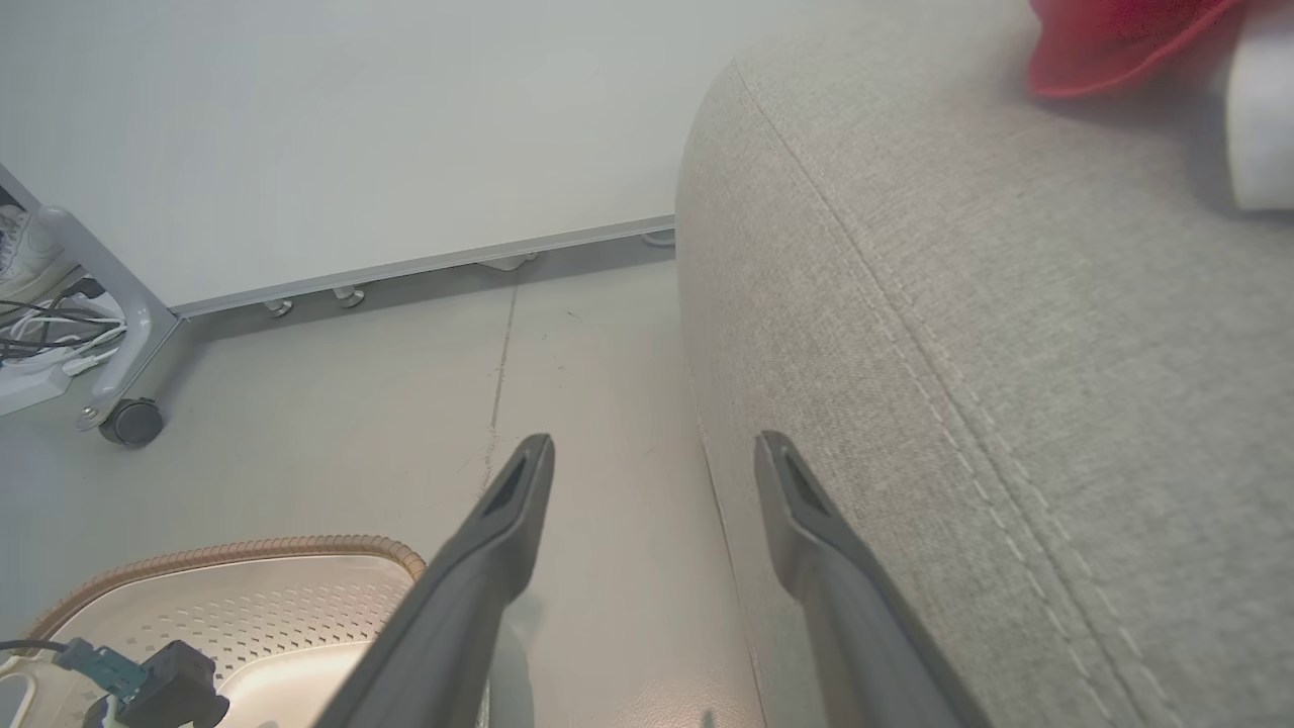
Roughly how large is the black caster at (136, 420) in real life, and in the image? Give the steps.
Actual span ~ 6.4 cm
Opposite edges: (117, 443), (152, 402)
Apparent span = sqrt((152 - 117)**2 + (443 - 402)**2) = 54 px
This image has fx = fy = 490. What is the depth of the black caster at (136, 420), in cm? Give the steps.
Distance from the camera = focal length * actual span / apparent span = 490 * 6.4 / 54 = 58.1 cm
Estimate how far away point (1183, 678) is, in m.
0.07
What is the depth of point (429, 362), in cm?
66.8
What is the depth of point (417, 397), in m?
0.63
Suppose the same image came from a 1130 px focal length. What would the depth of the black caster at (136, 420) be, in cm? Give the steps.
Distance from the camera = focal length * actual span / apparent span = 1130 * 6.4 / 54 = 133.9 cm
